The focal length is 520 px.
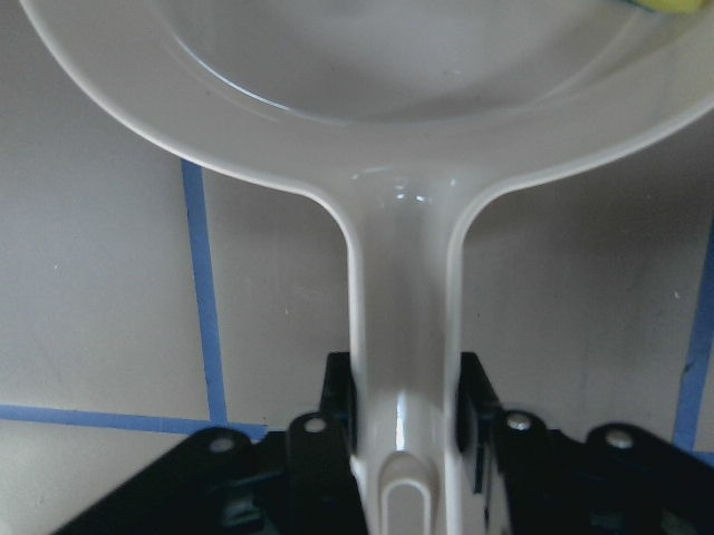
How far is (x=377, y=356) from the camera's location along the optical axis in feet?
0.50

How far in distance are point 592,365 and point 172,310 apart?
210 millimetres

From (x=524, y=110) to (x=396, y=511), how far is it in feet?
0.44

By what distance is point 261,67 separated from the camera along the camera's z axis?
7.27 inches

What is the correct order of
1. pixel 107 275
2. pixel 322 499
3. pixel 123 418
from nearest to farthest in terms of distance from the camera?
pixel 322 499, pixel 107 275, pixel 123 418

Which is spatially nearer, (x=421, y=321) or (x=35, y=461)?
(x=421, y=321)

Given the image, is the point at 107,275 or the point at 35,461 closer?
the point at 107,275

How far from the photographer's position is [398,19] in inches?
7.05

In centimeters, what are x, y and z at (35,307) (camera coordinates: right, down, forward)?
(-17.7, 2.2, 27.9)

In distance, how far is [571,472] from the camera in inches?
4.14

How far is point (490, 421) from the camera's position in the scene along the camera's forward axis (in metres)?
0.11

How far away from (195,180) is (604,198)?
18.7 cm

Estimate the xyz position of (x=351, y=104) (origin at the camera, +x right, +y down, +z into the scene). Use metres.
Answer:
(-0.005, -0.058, 0.187)

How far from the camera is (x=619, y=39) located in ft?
0.56

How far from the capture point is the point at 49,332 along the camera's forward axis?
282mm

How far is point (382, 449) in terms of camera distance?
15.2 cm

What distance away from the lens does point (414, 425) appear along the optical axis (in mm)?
152

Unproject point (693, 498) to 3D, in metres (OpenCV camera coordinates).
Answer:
(0.056, 0.040, 0.089)

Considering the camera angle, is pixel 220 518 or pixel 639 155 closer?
pixel 220 518

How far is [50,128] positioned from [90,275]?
74 mm

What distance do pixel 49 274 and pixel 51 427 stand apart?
0.09 metres

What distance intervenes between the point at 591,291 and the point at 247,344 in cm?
17.0

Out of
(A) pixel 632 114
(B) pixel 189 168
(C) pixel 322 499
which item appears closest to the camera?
(C) pixel 322 499
